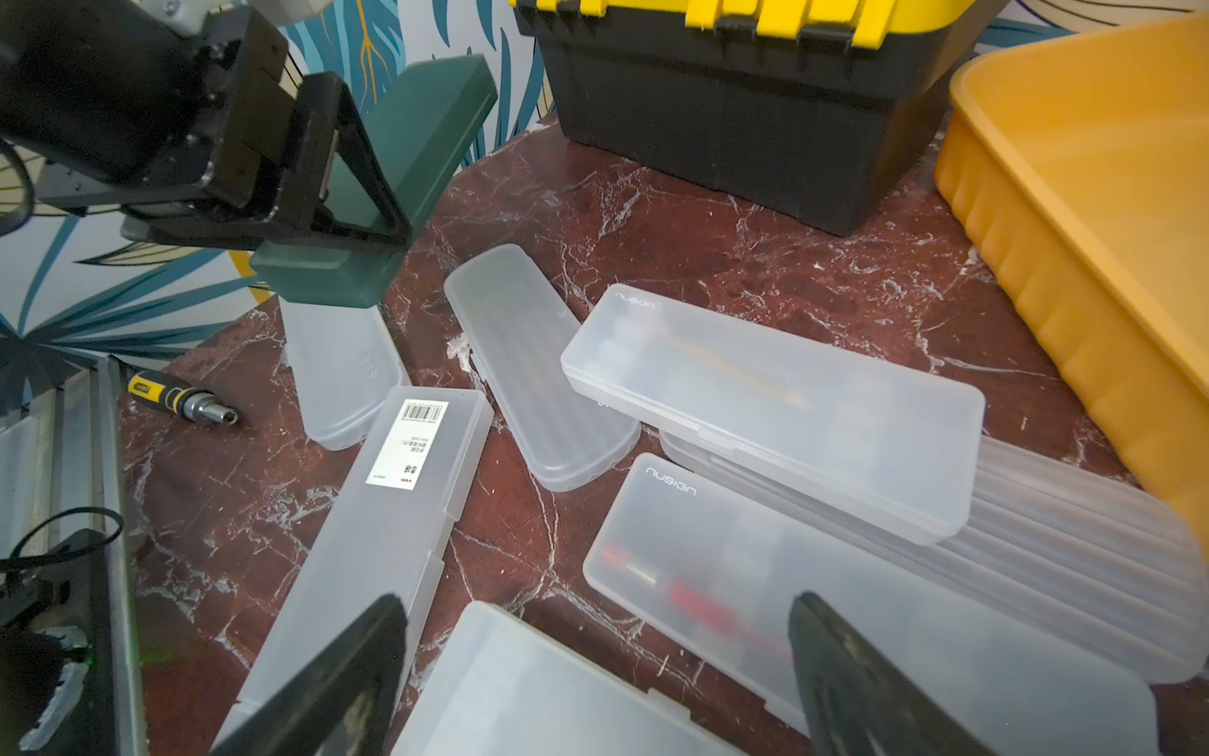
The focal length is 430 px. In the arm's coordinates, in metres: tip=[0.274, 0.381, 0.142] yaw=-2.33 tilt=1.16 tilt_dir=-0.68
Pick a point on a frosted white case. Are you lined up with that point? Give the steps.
Frosted white case: at (340, 373)
Going straight down, the gripper lands at: (644, 682)
Offset right in the picture ≈ -0.216 m
Offset up in the picture ≈ 0.180 m
Picture right, in the arm's axes = (cos(yaw), sin(yaw)) = (cos(-2.33), sin(-2.33)) = (-0.688, -0.725)
Picture up, in the arm's axes = (-sin(yaw), cos(yaw)) = (0.725, -0.688)
Move = offset right · picture right + offset up · picture up = -0.216 · (-0.688, -0.725) + 0.180 · (0.725, -0.688) = (0.279, 0.033) m
New position = tip + move = (0.274, 0.381) + (0.279, 0.033) = (0.553, 0.414) m
Length of the move = √(0.279² + 0.033²) = 0.281 m
Lined up (within 0.02 m)? 0.281 ≥ 0.02, so no
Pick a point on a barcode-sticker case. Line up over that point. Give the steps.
Barcode-sticker case: at (392, 525)
Going straight down, the gripper lands at: (644, 682)
Offset right in the picture ≈ -0.132 m
Offset up in the picture ≈ 0.065 m
Picture right, in the arm's axes = (cos(yaw), sin(yaw)) = (cos(-2.33), sin(-2.33)) = (-0.688, -0.725)
Picture up, in the arm's axes = (-sin(yaw), cos(yaw)) = (0.725, -0.688)
Move = offset right · picture right + offset up · picture up = -0.132 · (-0.688, -0.725) + 0.065 · (0.725, -0.688) = (0.138, 0.051) m
New position = tip + move = (0.274, 0.381) + (0.138, 0.051) = (0.412, 0.432) m
Length of the move = √(0.138² + 0.051²) = 0.147 m
Lined up before moving (within 0.02 m)? 0.147 ≥ 0.02, so no
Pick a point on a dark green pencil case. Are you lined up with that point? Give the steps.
Dark green pencil case: at (432, 131)
Going straight down, the gripper lands at: (644, 682)
Offset right in the picture ≈ -0.100 m
Offset up in the picture ≈ 0.244 m
Picture right, in the arm's axes = (cos(yaw), sin(yaw)) = (cos(-2.33), sin(-2.33)) = (-0.688, -0.725)
Picture up, in the arm's axes = (-sin(yaw), cos(yaw)) = (0.725, -0.688)
Move = offset right · picture right + offset up · picture up = -0.100 · (-0.688, -0.725) + 0.244 · (0.725, -0.688) = (0.246, -0.095) m
New position = tip + move = (0.274, 0.381) + (0.246, -0.095) = (0.520, 0.286) m
Length of the move = √(0.246² + (-0.095)²) = 0.264 m
Lined up (within 0.02 m)? 0.264 ≥ 0.02, so no
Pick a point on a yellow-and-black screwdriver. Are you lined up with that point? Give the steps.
Yellow-and-black screwdriver: at (183, 399)
Going straight down, the gripper lands at: (644, 682)
Offset right in the picture ≈ -0.343 m
Offset up in the picture ≈ 0.168 m
Picture right, in the arm's axes = (cos(yaw), sin(yaw)) = (cos(-2.33), sin(-2.33)) = (-0.688, -0.725)
Picture up, in the arm's axes = (-sin(yaw), cos(yaw)) = (0.725, -0.688)
Move = offset right · picture right + offset up · picture up = -0.343 · (-0.688, -0.725) + 0.168 · (0.725, -0.688) = (0.358, 0.133) m
New position = tip + move = (0.274, 0.381) + (0.358, 0.133) = (0.632, 0.514) m
Length of the move = √(0.358² + 0.133²) = 0.382 m
Lined up (within 0.02 m)? 0.382 ≥ 0.02, so no
